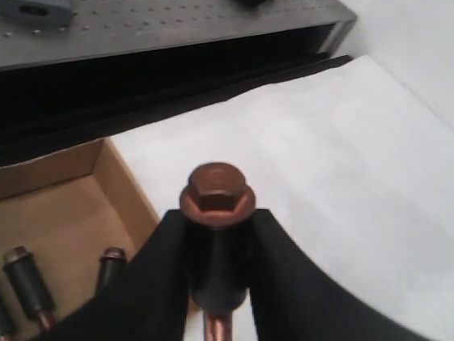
The nearer to the camera, of the copper bolt at column 217, row 198 and the cardboard box, is the copper bolt.
The span of the copper bolt at column 217, row 198 from edge to edge is 0.018 meters.
